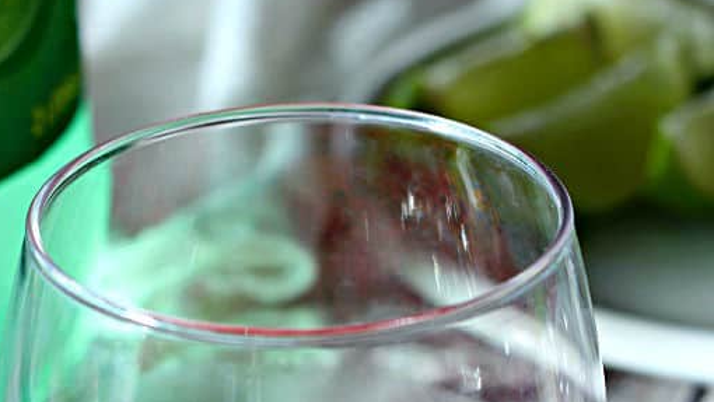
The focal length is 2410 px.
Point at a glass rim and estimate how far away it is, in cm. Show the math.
Position in the image: (301, 334)
Edge pixels: (28, 233), (570, 220)
Size in the image = √((570 - 28)² + (233 - 220)²) = 542 px
True size ≈ 7.7 cm
Distance = focal length · true size / size in the image = 2410 · 7.7 / 542 = 34.2 cm
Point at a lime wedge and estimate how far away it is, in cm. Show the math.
Position in the image: (503, 73)
Edge pixels: (391, 101), (598, 48)
Size in the image = √((598 - 391)² + (101 - 48)²) = 214 px
True size ≈ 5.2 cm
Distance = focal length · true size / size in the image = 2410 · 5.2 / 214 = 58.6 cm
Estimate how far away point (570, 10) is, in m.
0.612
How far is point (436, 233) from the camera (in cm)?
40.2
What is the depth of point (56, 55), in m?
0.474
